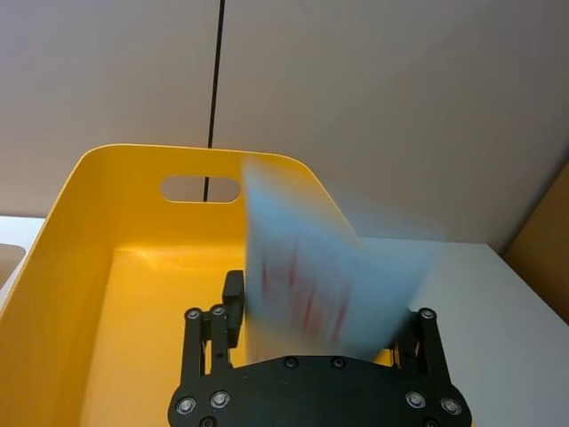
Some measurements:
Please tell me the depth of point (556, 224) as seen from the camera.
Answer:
16.9 inches
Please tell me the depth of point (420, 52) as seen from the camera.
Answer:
13.5 inches
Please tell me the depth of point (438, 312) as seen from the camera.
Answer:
14.9 inches
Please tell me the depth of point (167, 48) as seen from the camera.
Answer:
12.2 inches
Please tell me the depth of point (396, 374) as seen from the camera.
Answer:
4.5 inches
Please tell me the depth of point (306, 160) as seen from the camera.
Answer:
15.5 inches
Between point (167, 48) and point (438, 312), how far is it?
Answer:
14.9 inches
